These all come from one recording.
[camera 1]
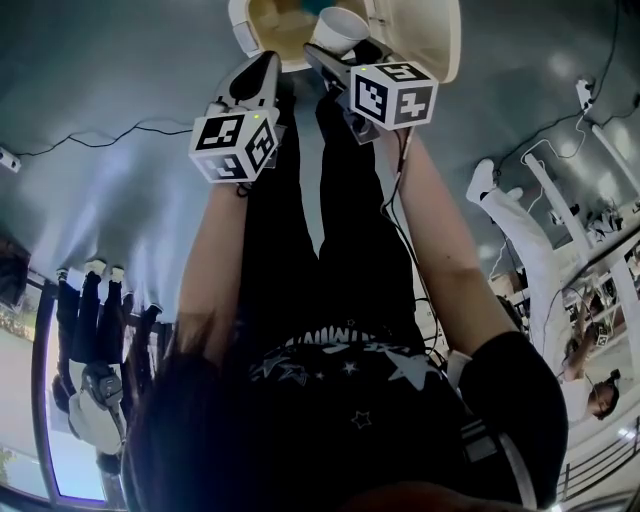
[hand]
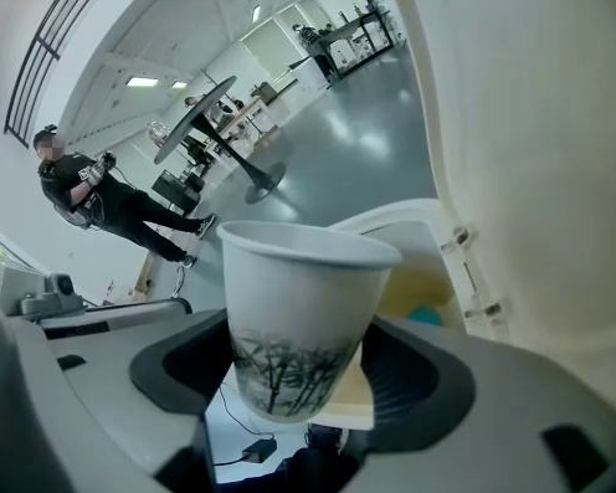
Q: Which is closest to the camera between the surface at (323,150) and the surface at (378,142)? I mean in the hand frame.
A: The surface at (378,142).
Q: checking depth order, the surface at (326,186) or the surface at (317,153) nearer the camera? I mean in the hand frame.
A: The surface at (326,186).
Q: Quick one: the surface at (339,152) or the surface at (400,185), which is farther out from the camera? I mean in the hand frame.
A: The surface at (339,152).
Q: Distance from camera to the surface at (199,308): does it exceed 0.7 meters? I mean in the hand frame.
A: Yes.
